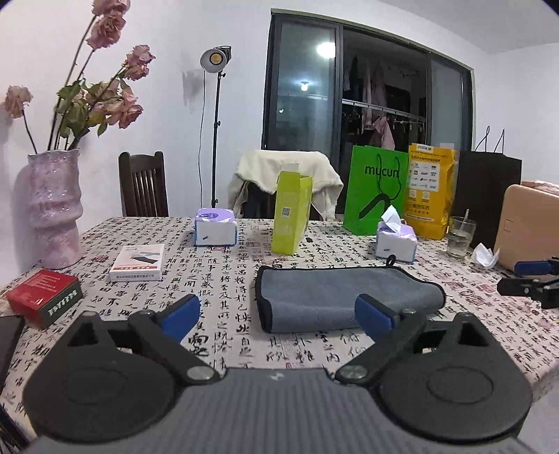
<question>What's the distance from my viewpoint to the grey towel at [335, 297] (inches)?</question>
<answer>Looks like 15 in.</answer>
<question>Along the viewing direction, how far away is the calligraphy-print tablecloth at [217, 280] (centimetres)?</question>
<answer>44 cm or so.</answer>
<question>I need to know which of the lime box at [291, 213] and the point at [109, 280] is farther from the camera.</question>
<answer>I'd go with the lime box at [291, 213].</answer>
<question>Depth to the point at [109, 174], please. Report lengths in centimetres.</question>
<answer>Around 77 cm.</answer>
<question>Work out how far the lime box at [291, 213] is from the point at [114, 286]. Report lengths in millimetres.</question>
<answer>~378 mm</answer>
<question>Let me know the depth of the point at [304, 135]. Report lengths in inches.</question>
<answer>Its depth is about 85 in.</answer>
